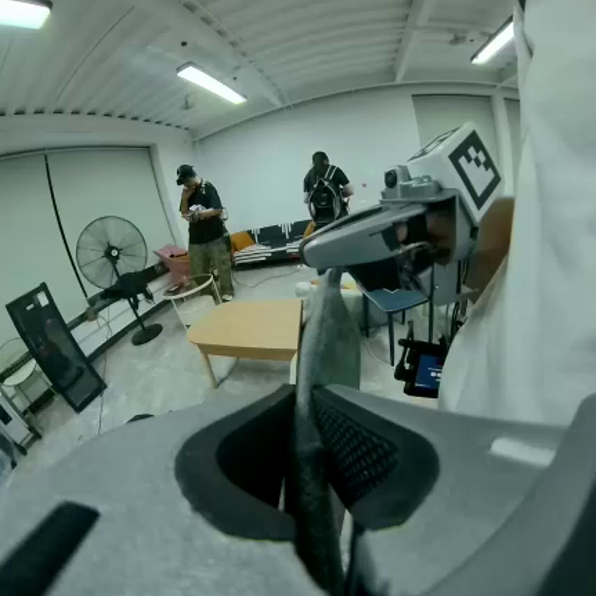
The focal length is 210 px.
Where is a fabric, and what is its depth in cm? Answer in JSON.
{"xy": [209, 256], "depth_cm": 248.2}
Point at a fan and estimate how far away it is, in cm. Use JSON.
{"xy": [111, 246], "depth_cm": 180.5}
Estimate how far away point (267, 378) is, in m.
1.381
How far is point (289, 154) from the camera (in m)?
3.367
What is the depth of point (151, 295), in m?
2.758
